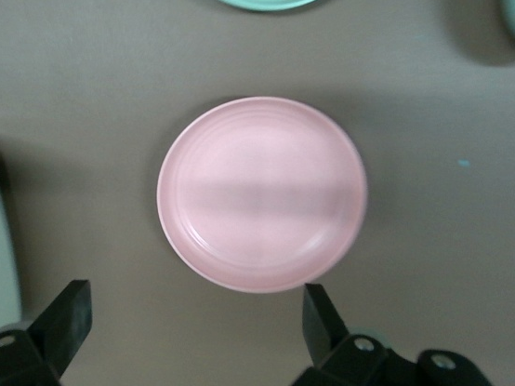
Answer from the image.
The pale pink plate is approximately 202 mm in width.
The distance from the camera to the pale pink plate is 362 mm.
